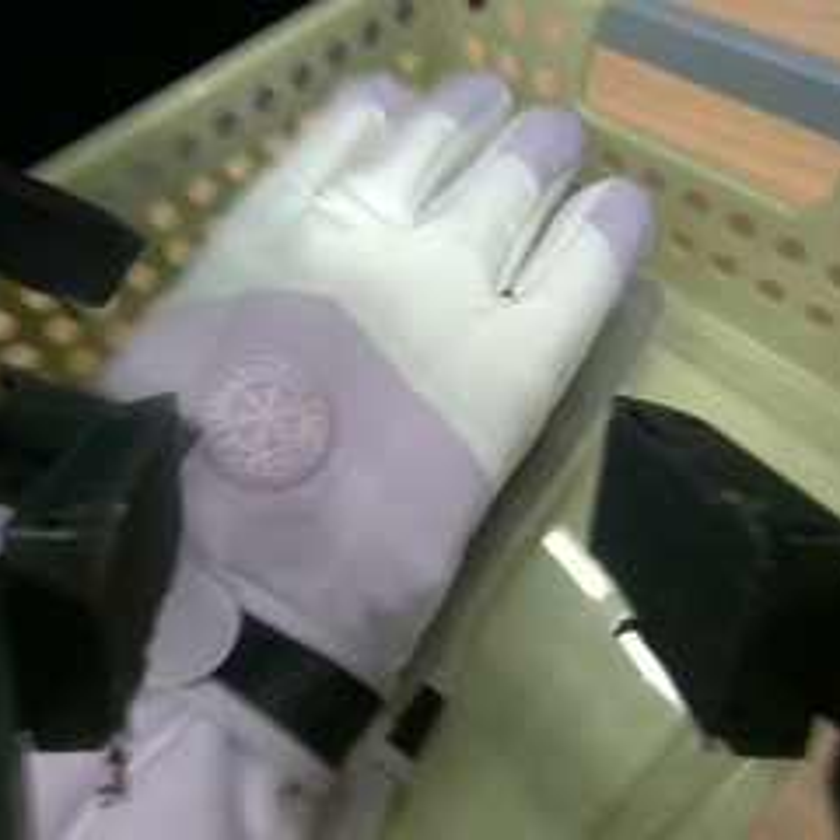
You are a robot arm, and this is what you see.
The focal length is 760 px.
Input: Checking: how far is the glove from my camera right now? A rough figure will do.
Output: 17 centimetres from the camera.
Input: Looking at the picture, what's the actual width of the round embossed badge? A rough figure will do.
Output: Around 3 centimetres, I'd say.
